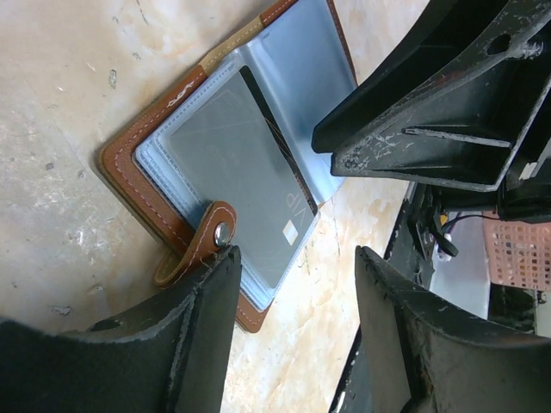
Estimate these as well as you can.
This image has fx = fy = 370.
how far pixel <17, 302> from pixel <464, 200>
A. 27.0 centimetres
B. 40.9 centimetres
B. 40.9 centimetres
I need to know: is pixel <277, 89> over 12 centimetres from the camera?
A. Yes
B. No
A. Yes
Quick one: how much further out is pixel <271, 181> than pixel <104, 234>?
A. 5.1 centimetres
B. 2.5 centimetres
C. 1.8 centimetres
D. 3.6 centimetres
A. 5.1 centimetres
